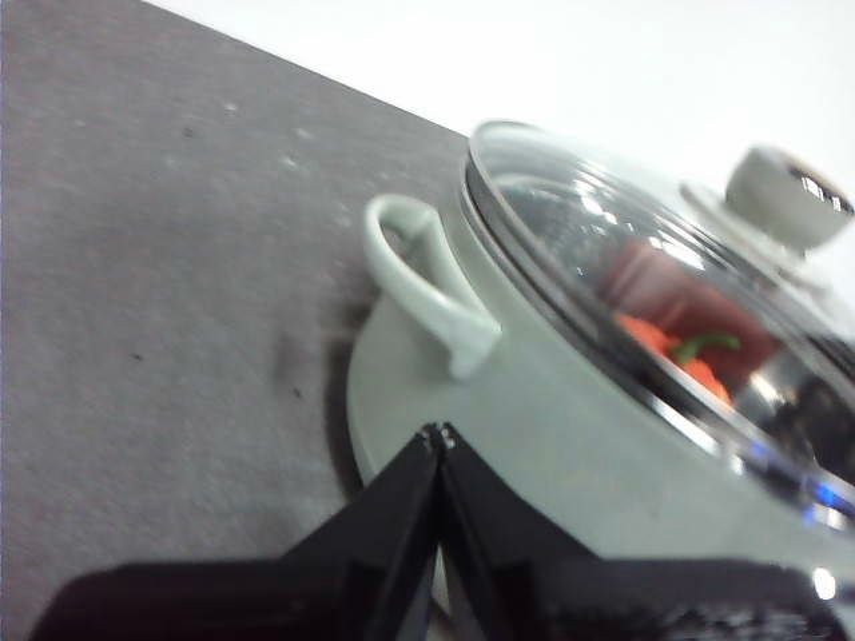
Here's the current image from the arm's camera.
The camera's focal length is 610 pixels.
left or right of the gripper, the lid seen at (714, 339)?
right
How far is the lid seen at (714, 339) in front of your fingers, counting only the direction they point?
around 15.3 centimeters
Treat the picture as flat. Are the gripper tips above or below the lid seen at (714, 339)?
below
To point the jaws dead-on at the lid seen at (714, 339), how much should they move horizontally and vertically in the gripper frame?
right by 13.1 centimeters and down by 3.8 centimeters
